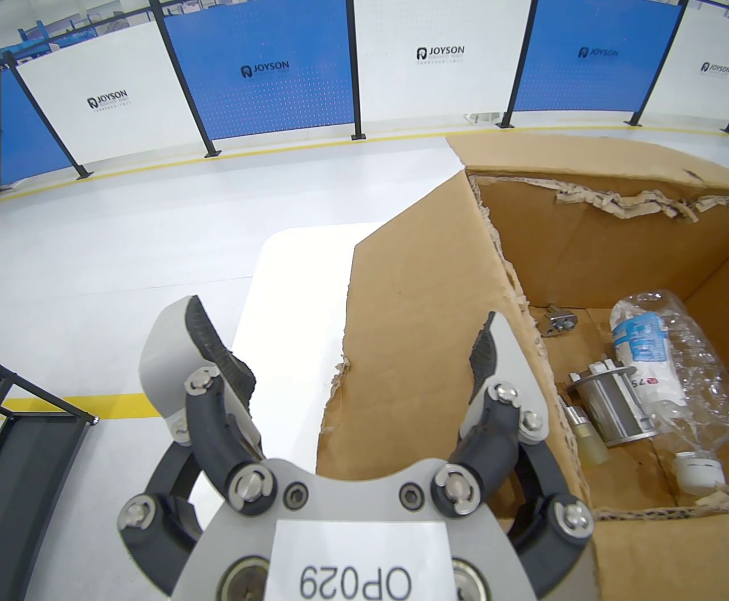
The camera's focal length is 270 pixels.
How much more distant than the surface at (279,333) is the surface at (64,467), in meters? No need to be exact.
~0.5 m
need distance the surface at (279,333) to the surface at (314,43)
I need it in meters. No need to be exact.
~2.8 m
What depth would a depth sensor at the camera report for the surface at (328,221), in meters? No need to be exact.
~1.7 m
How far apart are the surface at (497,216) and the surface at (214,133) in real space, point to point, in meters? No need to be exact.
~3.1 m
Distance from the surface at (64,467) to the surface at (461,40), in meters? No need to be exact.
~3.6 m
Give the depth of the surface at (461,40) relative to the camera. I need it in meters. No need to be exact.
~2.1 m
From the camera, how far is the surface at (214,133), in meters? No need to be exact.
~2.5 m
